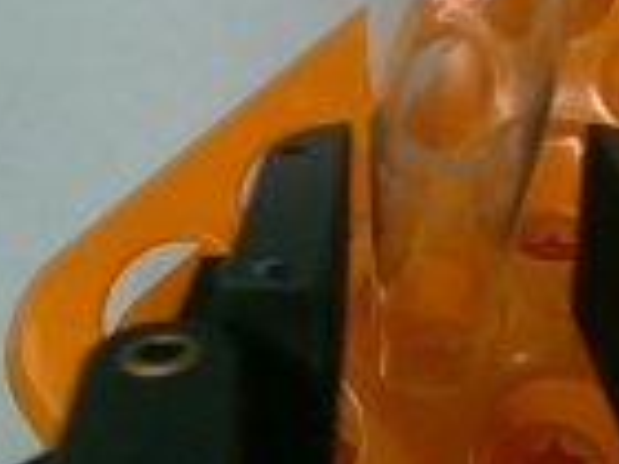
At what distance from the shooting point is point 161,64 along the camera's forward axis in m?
0.196

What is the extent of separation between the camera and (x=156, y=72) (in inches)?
7.67

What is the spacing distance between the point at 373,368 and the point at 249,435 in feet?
0.149

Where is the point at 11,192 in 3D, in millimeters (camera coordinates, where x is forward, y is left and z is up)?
(191, 58, 8)

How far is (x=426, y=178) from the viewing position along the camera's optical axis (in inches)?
2.70

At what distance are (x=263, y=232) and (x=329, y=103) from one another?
0.052m

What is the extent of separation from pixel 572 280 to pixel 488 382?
0.60 inches

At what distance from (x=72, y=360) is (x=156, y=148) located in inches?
2.94

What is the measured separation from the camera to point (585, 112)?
122 mm

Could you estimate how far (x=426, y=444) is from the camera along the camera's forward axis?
11.0 centimetres

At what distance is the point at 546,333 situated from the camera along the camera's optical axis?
0.112 m

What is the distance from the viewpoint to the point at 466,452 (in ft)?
0.358

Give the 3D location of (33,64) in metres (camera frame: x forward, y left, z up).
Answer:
(0.202, 0.057, 0.035)

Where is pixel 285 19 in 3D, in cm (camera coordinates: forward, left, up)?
(19.4, 0.5, 4.4)

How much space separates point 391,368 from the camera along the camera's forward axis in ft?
0.371

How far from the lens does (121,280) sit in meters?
0.129

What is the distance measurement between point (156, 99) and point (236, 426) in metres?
0.138

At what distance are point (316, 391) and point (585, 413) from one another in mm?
49
